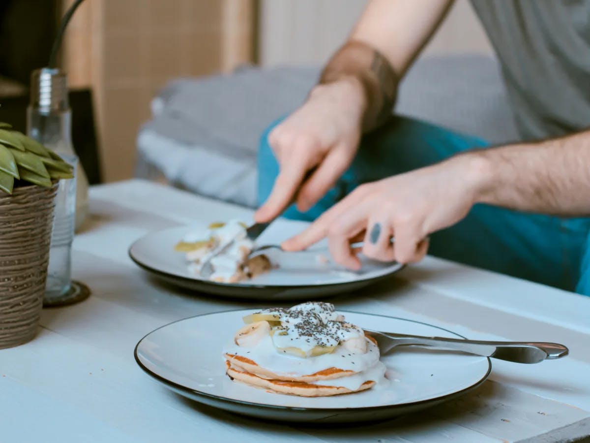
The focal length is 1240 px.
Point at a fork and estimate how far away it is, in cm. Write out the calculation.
Position in the image: (474, 347)
Edge pixels: (365, 330), (568, 352)
Span in pixels = sqrt((568 - 365)^2 + (352 - 330)^2) = 204 px
Physical span ≈ 15.6 cm
Distance = focal length * physical span / span in pixels = 1240 * 15.6 / 204 = 94.8 cm
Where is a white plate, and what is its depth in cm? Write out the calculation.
Position in the image: (212, 386)
Edge pixels: (138, 363), (483, 380)
Span in pixels = sqrt((483 - 138)^2 + (380 - 363)^2) = 345 px
Physical span ≈ 25.8 cm
Distance = focal length * physical span / span in pixels = 1240 * 25.8 / 345 = 92.7 cm
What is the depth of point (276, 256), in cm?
124.2
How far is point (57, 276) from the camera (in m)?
1.099
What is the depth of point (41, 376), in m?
0.944
